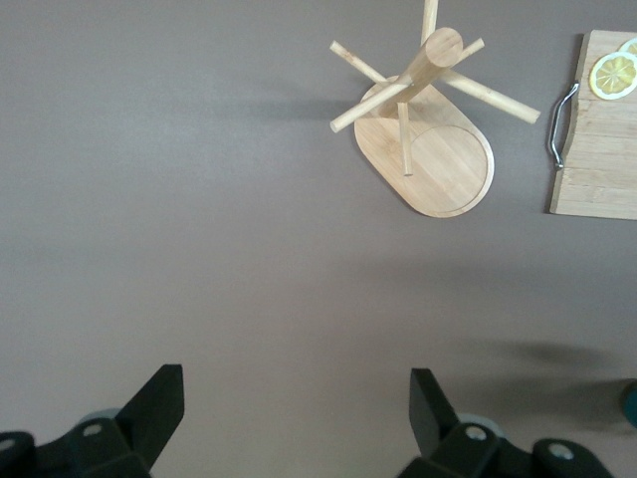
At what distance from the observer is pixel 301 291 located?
0.589 metres

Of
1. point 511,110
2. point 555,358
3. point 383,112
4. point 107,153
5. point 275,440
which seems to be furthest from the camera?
point 275,440

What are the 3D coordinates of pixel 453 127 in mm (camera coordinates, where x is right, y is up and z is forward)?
(180, 158, 526)

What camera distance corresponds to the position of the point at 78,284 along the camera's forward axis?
59.7cm

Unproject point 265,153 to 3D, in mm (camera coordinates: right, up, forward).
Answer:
(-80, 128, 550)

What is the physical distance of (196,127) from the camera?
545 mm

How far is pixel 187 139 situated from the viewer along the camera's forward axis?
54.9 centimetres

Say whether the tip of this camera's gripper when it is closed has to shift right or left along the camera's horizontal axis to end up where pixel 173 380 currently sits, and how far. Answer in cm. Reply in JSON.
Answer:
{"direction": "left", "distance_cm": 4.4}

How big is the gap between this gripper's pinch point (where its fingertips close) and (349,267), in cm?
41.9

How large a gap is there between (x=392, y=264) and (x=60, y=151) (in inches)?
20.25

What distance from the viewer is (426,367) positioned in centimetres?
60.8

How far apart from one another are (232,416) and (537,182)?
0.597m

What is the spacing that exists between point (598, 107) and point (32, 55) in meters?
0.774

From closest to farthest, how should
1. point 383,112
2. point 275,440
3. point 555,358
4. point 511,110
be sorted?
point 511,110, point 383,112, point 555,358, point 275,440

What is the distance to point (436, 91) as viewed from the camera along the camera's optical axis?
51.7 centimetres

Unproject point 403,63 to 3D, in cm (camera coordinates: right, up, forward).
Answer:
(11.1, 24.4, 52.1)

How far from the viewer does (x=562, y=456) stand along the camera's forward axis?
93mm

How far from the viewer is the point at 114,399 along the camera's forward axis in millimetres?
636

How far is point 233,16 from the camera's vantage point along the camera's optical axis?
516mm

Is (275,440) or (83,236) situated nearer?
(83,236)

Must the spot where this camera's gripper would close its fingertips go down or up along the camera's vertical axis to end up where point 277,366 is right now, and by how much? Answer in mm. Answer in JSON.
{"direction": "down", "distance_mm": 135}

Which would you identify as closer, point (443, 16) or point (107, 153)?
point (443, 16)

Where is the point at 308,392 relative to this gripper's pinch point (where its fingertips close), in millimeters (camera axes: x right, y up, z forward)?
(-12, -179, 459)

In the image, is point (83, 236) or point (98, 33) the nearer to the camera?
point (98, 33)

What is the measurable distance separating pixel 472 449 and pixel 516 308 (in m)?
0.553

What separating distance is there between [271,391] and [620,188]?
1.954ft

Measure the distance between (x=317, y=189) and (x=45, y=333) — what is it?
1.621ft
